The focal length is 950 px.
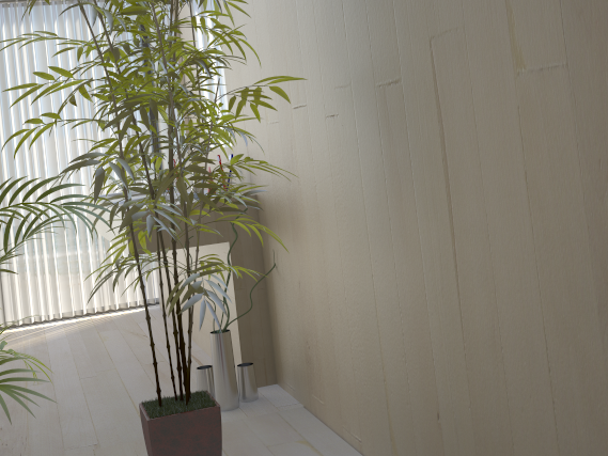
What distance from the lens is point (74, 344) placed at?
211 inches

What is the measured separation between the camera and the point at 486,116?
190cm

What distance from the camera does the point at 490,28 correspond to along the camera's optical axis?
5.99 feet

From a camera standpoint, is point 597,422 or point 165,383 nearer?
point 597,422

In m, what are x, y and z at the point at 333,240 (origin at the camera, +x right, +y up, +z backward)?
(0.09, -0.04, -2.98)

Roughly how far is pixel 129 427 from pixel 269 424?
55 centimetres

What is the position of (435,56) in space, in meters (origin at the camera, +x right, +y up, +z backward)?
(0.30, 0.38, -2.09)

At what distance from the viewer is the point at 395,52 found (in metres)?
2.30

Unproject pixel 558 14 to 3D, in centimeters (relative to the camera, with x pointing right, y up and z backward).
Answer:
(44, 37, -159)

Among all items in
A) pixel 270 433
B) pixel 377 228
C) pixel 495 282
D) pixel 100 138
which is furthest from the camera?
pixel 100 138

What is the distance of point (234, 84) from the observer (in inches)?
158

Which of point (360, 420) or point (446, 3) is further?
point (360, 420)

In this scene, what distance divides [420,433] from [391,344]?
0.25m

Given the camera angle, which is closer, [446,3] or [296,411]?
[446,3]

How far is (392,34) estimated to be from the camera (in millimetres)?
2302

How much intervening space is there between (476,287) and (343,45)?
0.91 m

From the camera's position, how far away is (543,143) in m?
1.71

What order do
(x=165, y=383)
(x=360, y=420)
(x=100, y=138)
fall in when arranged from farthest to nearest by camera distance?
(x=100, y=138) → (x=165, y=383) → (x=360, y=420)

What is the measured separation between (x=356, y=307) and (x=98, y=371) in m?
2.13

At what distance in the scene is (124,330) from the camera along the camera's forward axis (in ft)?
18.4

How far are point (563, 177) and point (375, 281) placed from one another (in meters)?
1.07

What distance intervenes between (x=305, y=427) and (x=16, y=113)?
11.5ft

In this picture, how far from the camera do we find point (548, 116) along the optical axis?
5.50ft
